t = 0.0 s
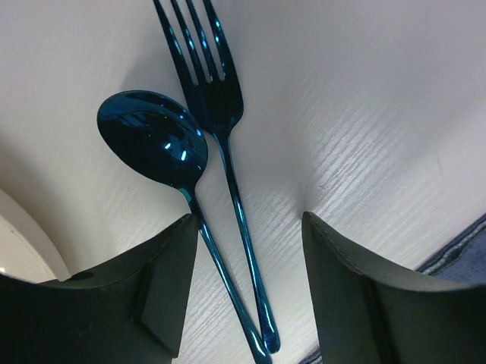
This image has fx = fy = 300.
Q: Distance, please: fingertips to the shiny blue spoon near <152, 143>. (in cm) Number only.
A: 6.0
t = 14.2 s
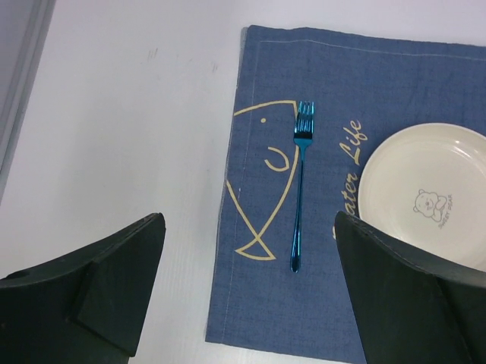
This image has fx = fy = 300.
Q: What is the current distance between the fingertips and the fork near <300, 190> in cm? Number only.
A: 23.5
